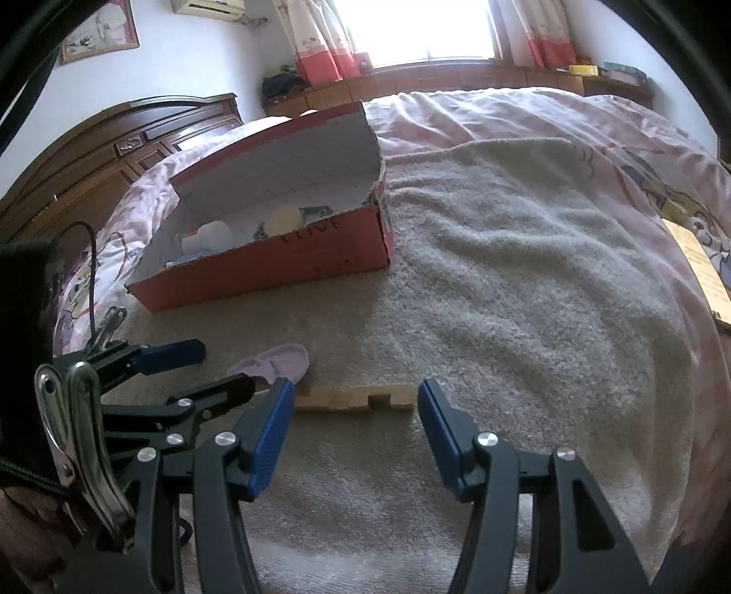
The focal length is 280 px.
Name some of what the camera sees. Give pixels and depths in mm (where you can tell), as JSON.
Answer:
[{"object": "notched wooden block", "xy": [360, 397], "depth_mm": 134}, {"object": "towel", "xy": [525, 297], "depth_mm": 148}, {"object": "box", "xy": [274, 270], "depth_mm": 201}, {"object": "pink bedspread", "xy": [503, 114], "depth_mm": 300}, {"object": "dark wooden headboard", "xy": [114, 151]}]

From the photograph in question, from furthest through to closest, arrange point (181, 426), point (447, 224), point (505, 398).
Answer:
point (447, 224) → point (505, 398) → point (181, 426)

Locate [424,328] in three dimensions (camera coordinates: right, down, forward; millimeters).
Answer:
(42, 9, 160)

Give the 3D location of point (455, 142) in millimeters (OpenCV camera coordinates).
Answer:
(135, -225, 303)

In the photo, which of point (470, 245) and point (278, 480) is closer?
point (278, 480)

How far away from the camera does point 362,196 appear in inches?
10.37

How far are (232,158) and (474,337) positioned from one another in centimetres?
32.2

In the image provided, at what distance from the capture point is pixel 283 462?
0.440 feet

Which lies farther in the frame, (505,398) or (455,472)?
(505,398)

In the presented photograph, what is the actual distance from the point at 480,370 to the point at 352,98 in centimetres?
246.7

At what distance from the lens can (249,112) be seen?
67.34 inches

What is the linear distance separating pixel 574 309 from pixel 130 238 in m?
0.770

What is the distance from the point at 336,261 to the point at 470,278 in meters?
0.092

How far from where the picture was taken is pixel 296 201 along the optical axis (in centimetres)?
30.0

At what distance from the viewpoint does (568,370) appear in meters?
0.112

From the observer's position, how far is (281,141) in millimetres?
263

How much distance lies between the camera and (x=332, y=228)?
17.1 cm

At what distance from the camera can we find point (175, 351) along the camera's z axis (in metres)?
0.171
